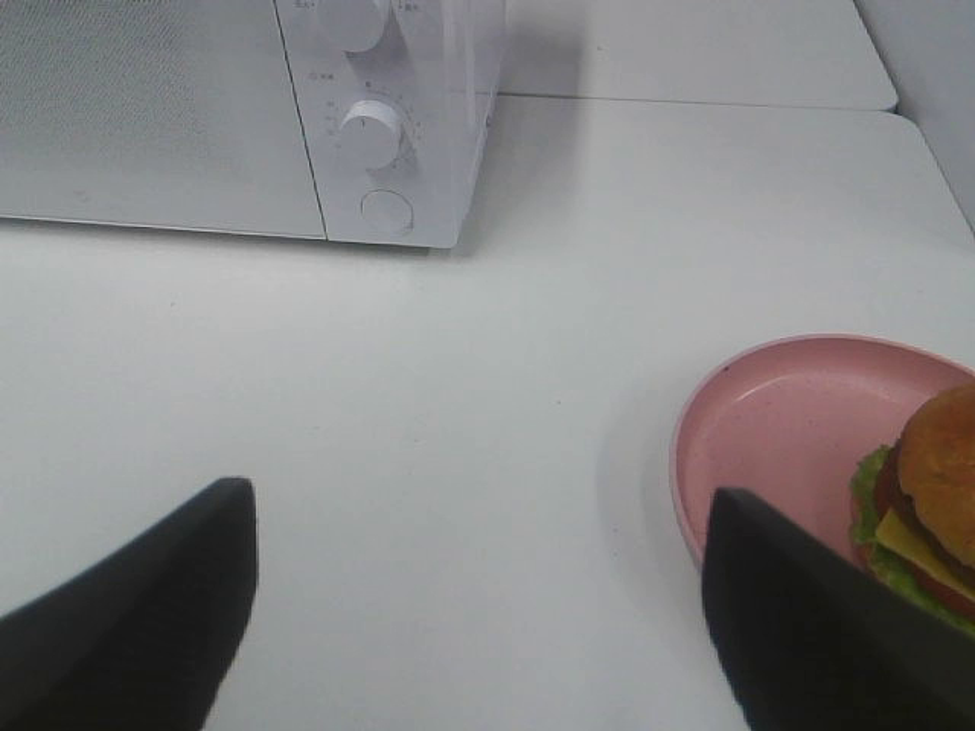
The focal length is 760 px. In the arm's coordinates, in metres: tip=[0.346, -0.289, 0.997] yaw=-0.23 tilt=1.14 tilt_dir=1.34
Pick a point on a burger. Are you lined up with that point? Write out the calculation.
Burger: at (931, 510)
Going straight down, the gripper lands: below the picture
Error right in the picture ≈ 0.188 m
Error up in the picture ≈ 0.110 m
Picture right, in the arm's axes = (cos(yaw), sin(yaw)) = (cos(-0.23), sin(-0.23)) = (0.974, -0.228)
Picture up, in the arm's axes = (-sin(yaw), cos(yaw)) = (0.228, 0.974)
Move = error right × picture right + error up × picture up = 0.188 × (0.974, -0.228) + 0.110 × (0.228, 0.974) = (0.208, 0.064) m
Goal = tip + move = (0.346, -0.289) + (0.208, 0.064) = (0.554, -0.225) m
Distance to move = √(0.208² + 0.064²) = 0.218 m
Lined up (within 0.02 m)? 0.218 ≥ 0.02, so no
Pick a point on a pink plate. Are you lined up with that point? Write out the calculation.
Pink plate: at (762, 433)
Going straight down, the gripper lands: below the picture
Error right in the picture ≈ 0.155 m
Error up in the picture ≈ 0.193 m
Picture right, in the arm's axes = (cos(yaw), sin(yaw)) = (cos(-0.23), sin(-0.23)) = (0.974, -0.228)
Picture up, in the arm's axes = (-sin(yaw), cos(yaw)) = (0.228, 0.974)
Move = error right × picture right + error up × picture up = 0.155 × (0.974, -0.228) + 0.193 × (0.228, 0.974) = (0.195, 0.153) m
Goal = tip + move = (0.346, -0.289) + (0.195, 0.153) = (0.541, -0.136) m
Distance to move = √(0.195² + 0.153²) = 0.248 m
Lined up (within 0.02 m)? 0.248 ≥ 0.02, so no
